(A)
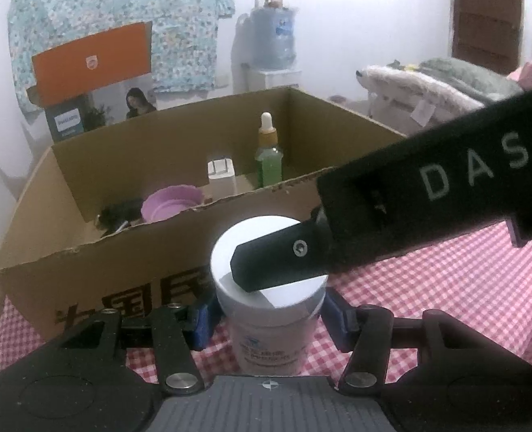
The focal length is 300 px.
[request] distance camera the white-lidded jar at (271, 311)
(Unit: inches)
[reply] 3.9
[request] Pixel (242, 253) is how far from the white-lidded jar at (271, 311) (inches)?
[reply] 0.9
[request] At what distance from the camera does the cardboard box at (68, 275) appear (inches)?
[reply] 5.5
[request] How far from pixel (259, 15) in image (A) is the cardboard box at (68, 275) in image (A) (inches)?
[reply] 69.8
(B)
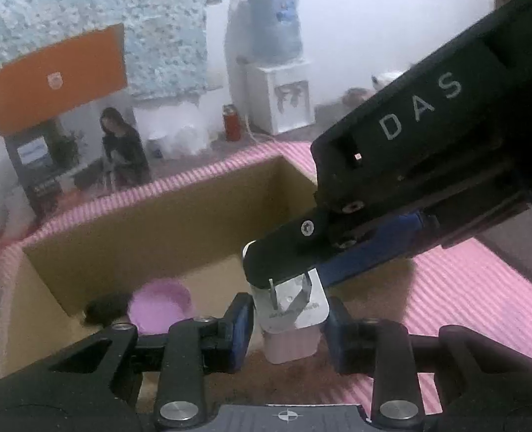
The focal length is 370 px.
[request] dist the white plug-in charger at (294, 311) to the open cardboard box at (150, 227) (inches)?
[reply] 11.5
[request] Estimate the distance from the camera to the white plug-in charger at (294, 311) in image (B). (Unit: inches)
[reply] 5.1
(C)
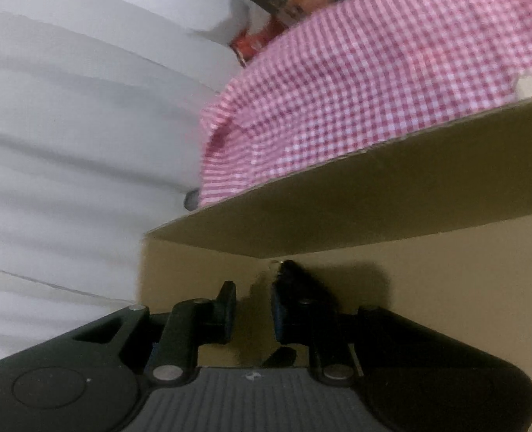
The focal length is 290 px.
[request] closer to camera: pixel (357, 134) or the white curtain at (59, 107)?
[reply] pixel (357, 134)
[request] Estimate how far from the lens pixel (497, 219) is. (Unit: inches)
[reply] 4.7
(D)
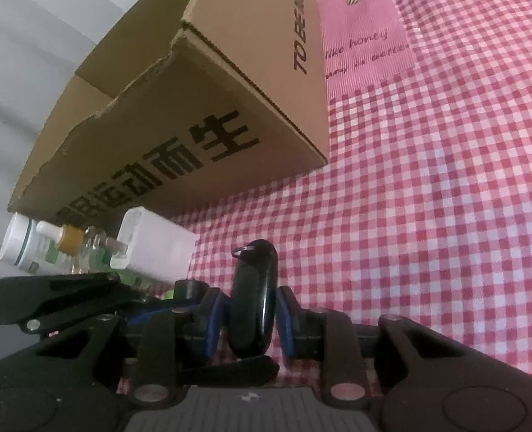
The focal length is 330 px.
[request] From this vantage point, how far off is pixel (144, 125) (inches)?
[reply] 6.1
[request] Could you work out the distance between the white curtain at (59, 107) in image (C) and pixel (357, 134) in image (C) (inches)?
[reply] 43.4
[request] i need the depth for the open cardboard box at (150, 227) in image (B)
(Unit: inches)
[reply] 15.3
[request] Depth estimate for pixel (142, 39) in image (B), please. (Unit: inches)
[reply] 61.5
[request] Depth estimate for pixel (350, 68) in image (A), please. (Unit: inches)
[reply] 78.4
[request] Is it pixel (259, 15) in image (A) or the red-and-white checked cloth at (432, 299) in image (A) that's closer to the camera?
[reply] red-and-white checked cloth at (432, 299) in image (A)
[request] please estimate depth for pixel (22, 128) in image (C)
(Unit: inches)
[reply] 29.3
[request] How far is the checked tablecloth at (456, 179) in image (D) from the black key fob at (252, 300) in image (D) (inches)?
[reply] 4.1
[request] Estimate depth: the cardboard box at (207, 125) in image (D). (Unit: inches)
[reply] 6.2
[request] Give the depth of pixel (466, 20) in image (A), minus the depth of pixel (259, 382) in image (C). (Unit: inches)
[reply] 72.7
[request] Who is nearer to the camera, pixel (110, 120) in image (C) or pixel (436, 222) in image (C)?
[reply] pixel (436, 222) in image (C)
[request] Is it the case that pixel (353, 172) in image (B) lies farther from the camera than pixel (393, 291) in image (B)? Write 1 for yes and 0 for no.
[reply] 0
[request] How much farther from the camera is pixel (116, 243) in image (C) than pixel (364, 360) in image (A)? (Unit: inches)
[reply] 37.4
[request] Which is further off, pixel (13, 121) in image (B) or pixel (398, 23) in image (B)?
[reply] pixel (398, 23) in image (B)
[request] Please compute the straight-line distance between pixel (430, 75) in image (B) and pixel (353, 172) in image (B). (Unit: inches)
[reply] 1.0
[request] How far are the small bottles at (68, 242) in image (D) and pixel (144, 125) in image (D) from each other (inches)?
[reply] 4.3
